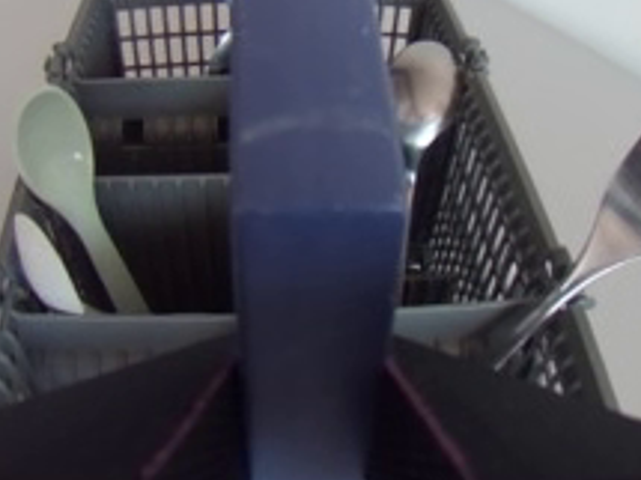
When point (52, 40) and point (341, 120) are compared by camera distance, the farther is point (52, 40).
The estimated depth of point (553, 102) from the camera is 47 cm.
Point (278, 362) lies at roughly 8 cm from the camera.
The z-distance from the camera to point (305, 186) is 8 cm.
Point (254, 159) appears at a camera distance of 8 cm.
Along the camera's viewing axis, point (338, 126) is 8 cm out.
